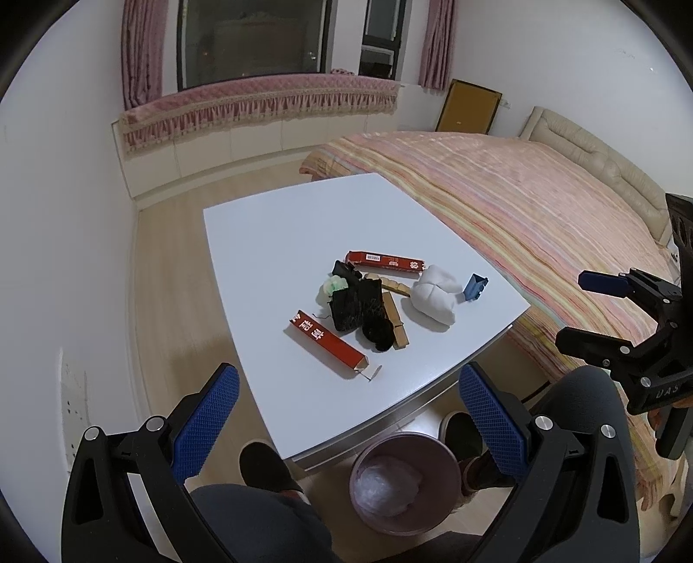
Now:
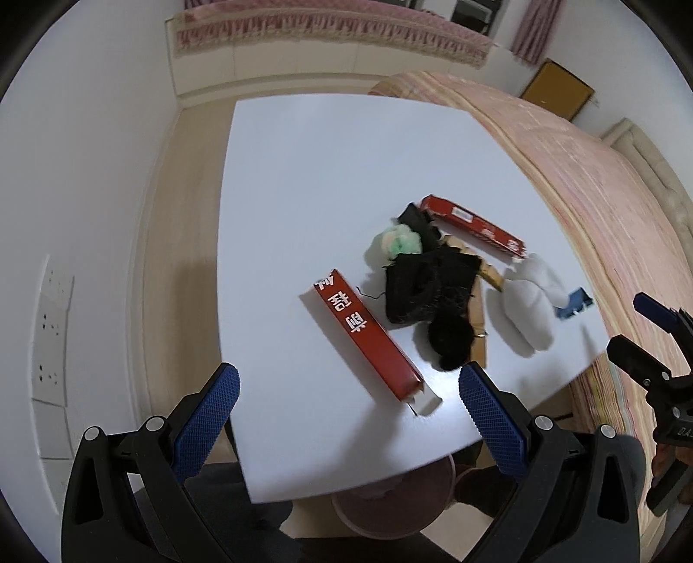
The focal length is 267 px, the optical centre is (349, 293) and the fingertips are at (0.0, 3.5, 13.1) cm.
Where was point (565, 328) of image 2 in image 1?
[471, 305]
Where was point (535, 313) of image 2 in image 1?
[433, 301]
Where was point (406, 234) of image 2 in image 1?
[336, 280]
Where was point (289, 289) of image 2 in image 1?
[275, 327]
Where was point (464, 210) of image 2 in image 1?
[374, 254]
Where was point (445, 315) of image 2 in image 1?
[369, 318]
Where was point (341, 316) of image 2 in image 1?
[309, 333]
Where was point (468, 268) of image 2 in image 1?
[374, 287]
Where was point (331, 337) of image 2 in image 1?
[306, 347]
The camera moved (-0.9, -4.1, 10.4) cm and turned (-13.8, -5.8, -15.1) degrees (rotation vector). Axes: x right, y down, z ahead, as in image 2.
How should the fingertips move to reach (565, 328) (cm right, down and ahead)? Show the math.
In image 1: (471, 305)
Lens distortion: too large to triangulate
Estimated depth ≈ 17.6 cm
Right of the camera ≈ 18.9 cm
Down from the camera ≈ 3.0 cm
From the fingertips = (right, down, depth) - fingertips = (18.9, 3.0, 17.6) - (0.0, 3.5, 13.1) = (18.9, -0.5, 4.5) cm
Is that point where the fingertips would close? no
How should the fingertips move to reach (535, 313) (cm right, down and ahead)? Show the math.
In image 1: (433, 301)
Lens distortion: too large to triangulate
Estimated depth ≈ 14.3 cm
Right of the camera ≈ 12.1 cm
Down from the camera ≈ 1.3 cm
From the fingertips = (right, down, depth) - fingertips = (12.1, 1.3, 14.3) - (0.0, 3.5, 13.1) = (12.1, -2.2, 1.2) cm
Is that point where the fingertips would close? no
